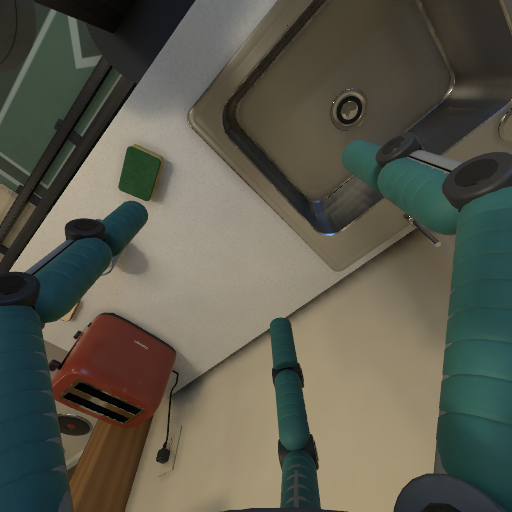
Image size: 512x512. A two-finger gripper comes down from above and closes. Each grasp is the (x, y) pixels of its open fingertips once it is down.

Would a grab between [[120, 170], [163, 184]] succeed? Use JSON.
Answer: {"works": true}

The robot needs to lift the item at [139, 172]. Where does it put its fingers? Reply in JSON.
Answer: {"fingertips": [[121, 163], [163, 181]]}

